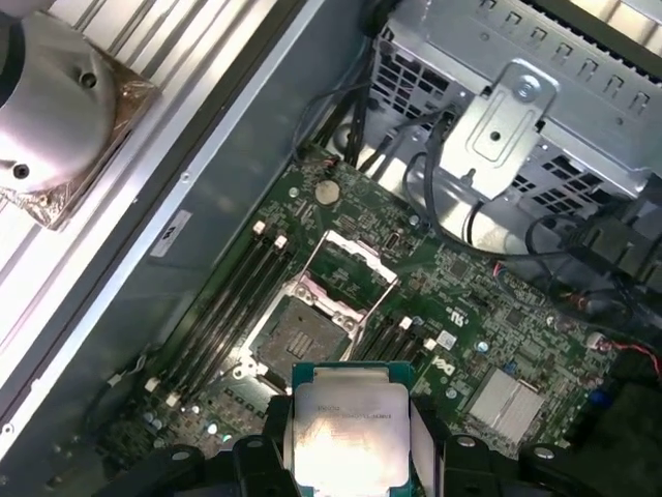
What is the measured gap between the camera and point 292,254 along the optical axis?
0.322 metres

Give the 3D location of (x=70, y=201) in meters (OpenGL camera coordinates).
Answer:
(-0.224, 0.045, -0.353)

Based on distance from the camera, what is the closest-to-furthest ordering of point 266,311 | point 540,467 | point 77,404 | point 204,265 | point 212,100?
point 540,467 → point 212,100 → point 77,404 → point 204,265 → point 266,311

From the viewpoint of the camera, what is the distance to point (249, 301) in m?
0.331

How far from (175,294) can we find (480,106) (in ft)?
0.791

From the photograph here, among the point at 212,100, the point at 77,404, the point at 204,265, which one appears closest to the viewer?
the point at 212,100

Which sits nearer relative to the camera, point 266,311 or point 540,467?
point 540,467

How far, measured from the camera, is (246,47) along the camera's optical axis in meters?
0.191

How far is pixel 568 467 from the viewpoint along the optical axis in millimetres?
99

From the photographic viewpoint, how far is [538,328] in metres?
0.325

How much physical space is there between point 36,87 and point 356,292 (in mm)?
277

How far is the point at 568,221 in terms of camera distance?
338 mm

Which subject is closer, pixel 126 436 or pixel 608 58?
pixel 608 58

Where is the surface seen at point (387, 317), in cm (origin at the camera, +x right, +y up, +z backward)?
(4.6, -5.0, -32.2)

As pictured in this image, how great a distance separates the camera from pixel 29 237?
0.363 metres

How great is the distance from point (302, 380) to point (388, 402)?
0.033 metres

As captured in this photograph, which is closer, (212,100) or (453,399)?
(212,100)

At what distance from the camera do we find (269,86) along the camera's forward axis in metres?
0.201

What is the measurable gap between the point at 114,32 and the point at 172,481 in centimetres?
41.1

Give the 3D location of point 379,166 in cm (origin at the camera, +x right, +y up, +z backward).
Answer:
(4.4, 7.5, -35.4)

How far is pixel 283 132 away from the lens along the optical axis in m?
0.283

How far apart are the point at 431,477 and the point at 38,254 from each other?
0.384m

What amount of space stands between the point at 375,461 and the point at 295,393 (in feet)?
0.127
